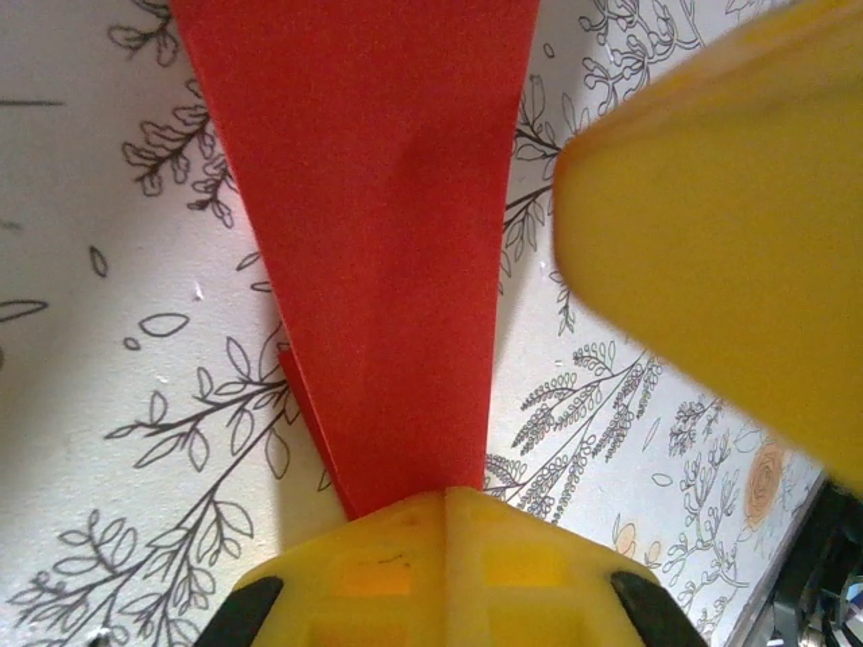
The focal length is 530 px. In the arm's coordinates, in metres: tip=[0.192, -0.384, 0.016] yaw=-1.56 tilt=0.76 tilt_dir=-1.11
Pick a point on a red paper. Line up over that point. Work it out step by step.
Red paper: at (364, 113)
Spot straight below the gripper: (436, 511)
Offset right in the picture: about -0.016 m
Offset up in the picture: about 0.066 m
Picture right, in the arm's axes = (cos(yaw), sin(yaw)) = (cos(-1.56), sin(-1.56)) = (0.011, -1.000)
Picture up, in the arm's axes = (-sin(yaw), cos(yaw)) = (1.000, 0.011)
Move = offset right * picture right + offset up * picture up = -0.016 * (0.011, -1.000) + 0.066 * (1.000, 0.011) = (0.066, 0.017) m
Target = tip + move = (0.192, -0.384) + (0.066, 0.017) = (0.258, -0.367) m
Distance to move = sqrt(0.066^2 + 0.017^2) = 0.068 m
Already lined up (within 0.02 m)? 0.068 >= 0.02, so no
